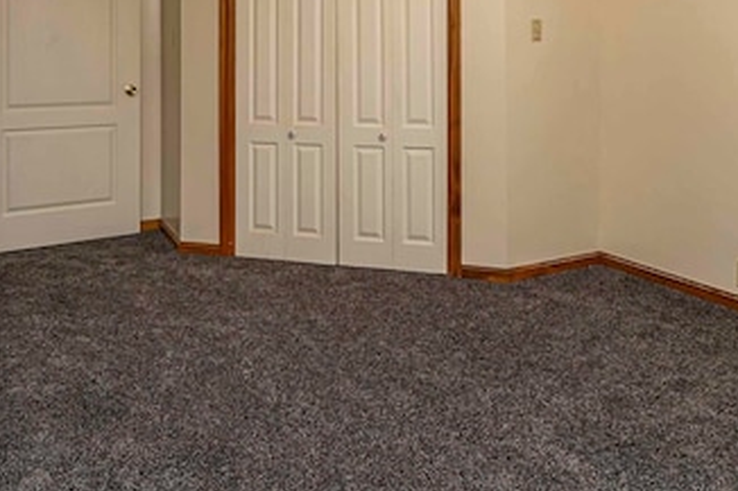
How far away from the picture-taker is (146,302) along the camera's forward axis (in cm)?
370

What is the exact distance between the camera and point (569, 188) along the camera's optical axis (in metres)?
4.13

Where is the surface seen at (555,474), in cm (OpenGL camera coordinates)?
(49, -59, -209)

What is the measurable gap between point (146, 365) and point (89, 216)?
7.68 feet

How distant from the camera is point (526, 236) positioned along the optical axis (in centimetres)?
404

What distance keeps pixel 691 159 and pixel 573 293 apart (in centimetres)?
85

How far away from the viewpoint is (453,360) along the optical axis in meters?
2.92

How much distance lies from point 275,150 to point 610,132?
1852mm

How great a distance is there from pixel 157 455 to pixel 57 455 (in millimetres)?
270

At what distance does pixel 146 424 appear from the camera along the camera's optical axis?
2445 mm

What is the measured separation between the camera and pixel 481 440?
2290mm

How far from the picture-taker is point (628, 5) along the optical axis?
386cm

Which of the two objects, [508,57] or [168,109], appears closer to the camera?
[508,57]

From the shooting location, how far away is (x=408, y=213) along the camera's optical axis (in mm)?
4191

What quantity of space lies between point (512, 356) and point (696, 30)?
1.79 m

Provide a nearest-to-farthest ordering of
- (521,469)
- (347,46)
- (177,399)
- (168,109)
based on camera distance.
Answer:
1. (521,469)
2. (177,399)
3. (347,46)
4. (168,109)

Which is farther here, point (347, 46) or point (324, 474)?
point (347, 46)

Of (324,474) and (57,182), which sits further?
(57,182)

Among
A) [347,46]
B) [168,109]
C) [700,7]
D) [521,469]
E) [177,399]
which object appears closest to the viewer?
[521,469]

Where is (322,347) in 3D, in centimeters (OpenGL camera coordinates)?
(-17, -39, -308)

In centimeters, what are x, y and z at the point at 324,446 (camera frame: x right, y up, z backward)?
(-12, -56, -227)

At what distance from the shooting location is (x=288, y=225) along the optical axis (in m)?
4.45

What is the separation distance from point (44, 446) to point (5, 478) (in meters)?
0.18
